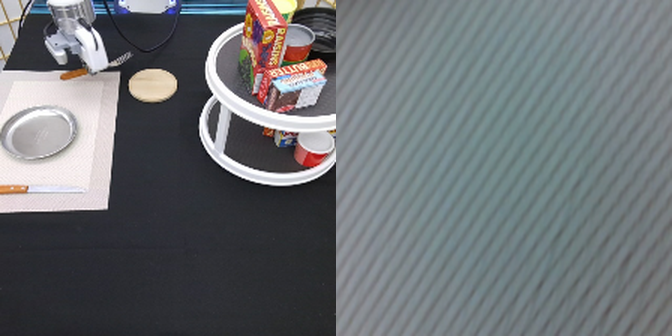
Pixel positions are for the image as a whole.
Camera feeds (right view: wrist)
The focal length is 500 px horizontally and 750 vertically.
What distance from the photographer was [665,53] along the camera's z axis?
0.120 metres

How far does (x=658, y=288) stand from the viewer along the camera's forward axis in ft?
0.396

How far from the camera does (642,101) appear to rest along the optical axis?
0.394 ft

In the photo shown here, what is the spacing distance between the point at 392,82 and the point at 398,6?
0.042 feet

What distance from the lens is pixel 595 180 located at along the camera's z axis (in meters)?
0.121

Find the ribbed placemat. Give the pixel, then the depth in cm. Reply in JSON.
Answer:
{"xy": [526, 176], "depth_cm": 12.3}

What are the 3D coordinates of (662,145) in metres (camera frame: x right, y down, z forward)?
(0.038, -0.004, 0.120)

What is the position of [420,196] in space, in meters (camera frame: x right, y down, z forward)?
(-0.021, 0.005, 0.126)

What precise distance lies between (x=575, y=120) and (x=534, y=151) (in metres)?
0.011

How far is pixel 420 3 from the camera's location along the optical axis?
125 mm

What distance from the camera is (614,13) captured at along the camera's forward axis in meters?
0.120

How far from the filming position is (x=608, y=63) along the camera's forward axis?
121mm

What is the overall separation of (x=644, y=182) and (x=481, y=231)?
40 mm

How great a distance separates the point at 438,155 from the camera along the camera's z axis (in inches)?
4.93
